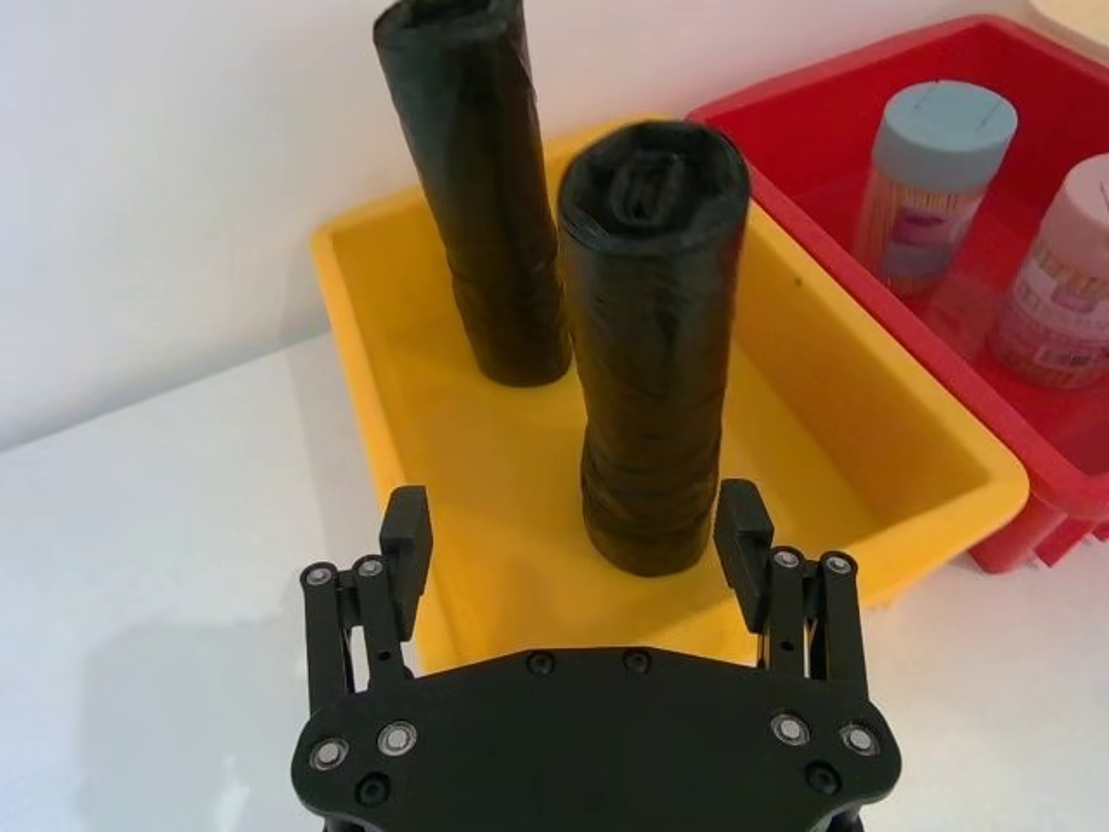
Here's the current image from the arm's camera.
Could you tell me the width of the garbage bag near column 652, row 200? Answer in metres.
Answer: 0.039 metres, roughly.
